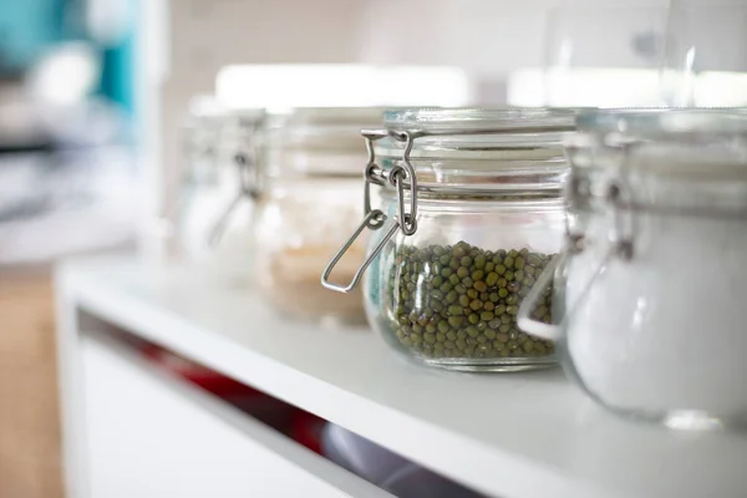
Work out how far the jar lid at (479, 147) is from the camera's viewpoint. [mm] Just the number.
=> 601
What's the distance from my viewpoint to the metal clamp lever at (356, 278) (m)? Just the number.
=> 0.610
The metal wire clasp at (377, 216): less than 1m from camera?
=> Yes.
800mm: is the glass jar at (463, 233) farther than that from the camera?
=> No.
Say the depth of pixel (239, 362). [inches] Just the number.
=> 26.6
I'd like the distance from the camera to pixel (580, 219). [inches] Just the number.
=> 21.6
